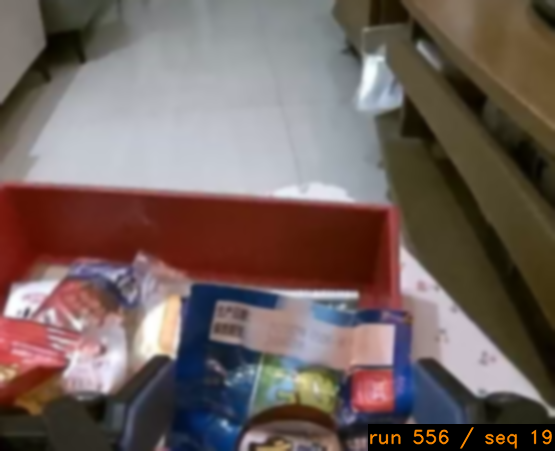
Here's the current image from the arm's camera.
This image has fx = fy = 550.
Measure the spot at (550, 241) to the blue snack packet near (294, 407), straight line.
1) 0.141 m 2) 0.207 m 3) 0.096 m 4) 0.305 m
4
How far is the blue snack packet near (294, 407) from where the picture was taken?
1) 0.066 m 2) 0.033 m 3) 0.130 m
3
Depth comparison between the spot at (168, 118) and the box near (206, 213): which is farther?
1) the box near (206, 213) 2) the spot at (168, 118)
2
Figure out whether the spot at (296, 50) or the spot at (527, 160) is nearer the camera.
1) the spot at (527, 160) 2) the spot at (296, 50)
1
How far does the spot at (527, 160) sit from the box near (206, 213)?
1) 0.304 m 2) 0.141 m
1
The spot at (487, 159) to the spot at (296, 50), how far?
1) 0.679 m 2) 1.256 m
2
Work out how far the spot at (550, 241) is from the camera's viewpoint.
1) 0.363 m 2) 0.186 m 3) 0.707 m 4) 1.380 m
1
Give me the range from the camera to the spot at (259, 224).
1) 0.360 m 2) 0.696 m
1
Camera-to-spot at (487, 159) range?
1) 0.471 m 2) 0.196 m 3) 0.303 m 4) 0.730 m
1
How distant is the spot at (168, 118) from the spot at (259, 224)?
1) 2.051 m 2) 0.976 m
2
